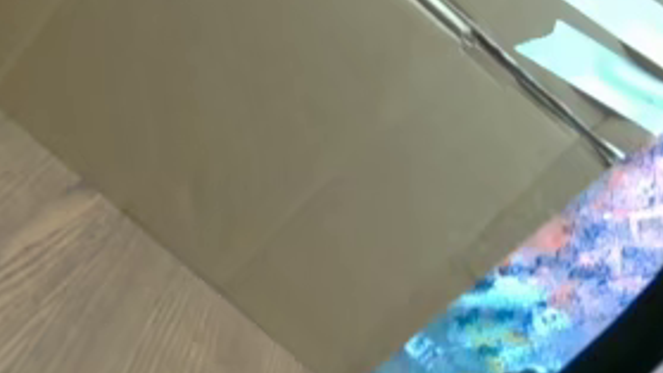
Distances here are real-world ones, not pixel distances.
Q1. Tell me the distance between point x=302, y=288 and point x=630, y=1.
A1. about 485 millimeters

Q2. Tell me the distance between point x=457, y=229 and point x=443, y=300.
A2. about 94 millimeters

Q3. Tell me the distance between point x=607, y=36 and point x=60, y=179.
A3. about 632 millimeters

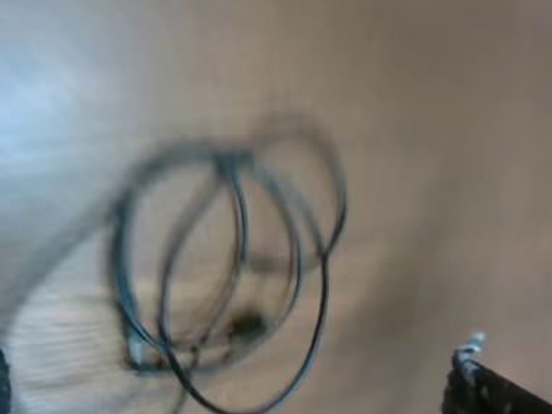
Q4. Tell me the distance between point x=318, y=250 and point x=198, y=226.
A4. about 124 millimeters

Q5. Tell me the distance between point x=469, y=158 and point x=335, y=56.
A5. about 250 millimeters

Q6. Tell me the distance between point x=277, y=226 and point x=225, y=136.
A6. about 85 millimeters

